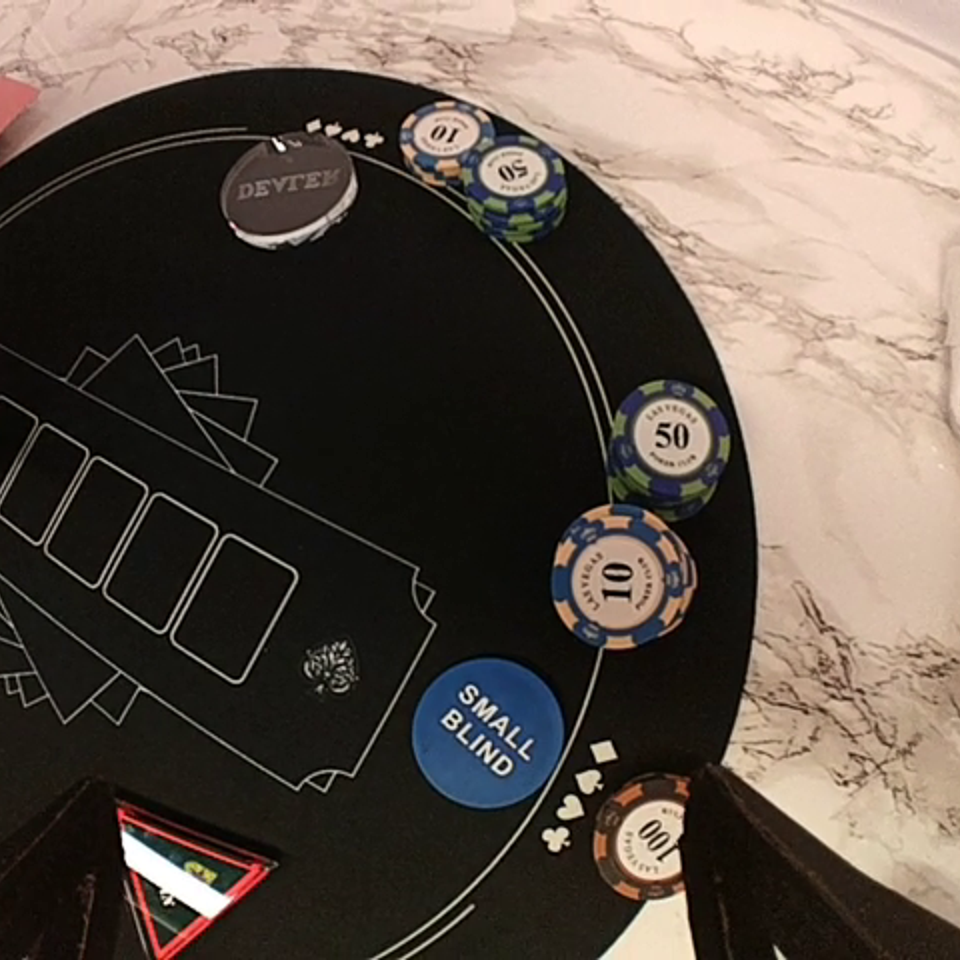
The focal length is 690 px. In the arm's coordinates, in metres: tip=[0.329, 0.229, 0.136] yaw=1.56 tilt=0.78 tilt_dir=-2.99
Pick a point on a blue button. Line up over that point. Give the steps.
Blue button: pixel (487, 719)
Spot straight below the gripper: (461, 752)
Gap right in the image ≈ 0.008 m
Gap up in the image ≈ 0.010 m
Image right, in the arm's axes = (cos(yaw), sin(yaw)) = (cos(1.56), sin(1.56)) = (0.011, 1.000)
Image up, in the arm's axes = (-sin(yaw), cos(yaw)) = (-1.000, 0.011)
Move = gap right * image right + gap up * image up = 0.008 * (0.011, 1.000) + 0.010 * (-1.000, 0.011) = (-0.010, 0.008) m
Goal = tip + move = (0.329, 0.229) + (-0.010, 0.008) = (0.319, 0.237) m
Length of the move = sqrt((-0.010)^2 + 0.008^2) = 0.013 m
Lined up before moving (within 0.02 m)? 0.013 < 0.02, so yes
